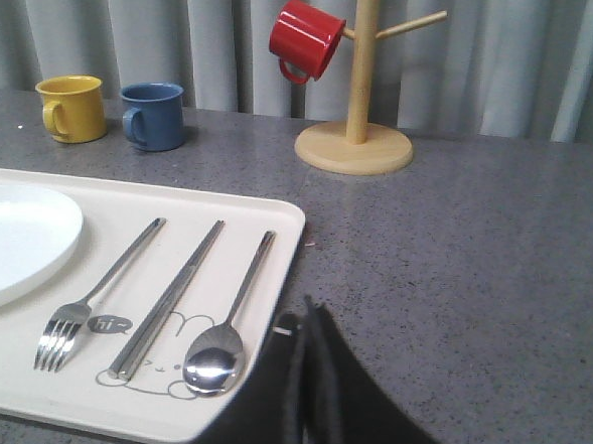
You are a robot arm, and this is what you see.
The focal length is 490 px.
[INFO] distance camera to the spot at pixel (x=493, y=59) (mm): 642
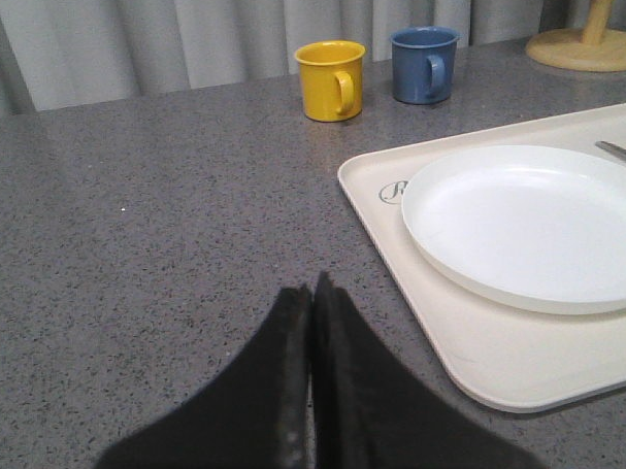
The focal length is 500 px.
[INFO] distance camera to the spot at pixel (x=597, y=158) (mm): 409
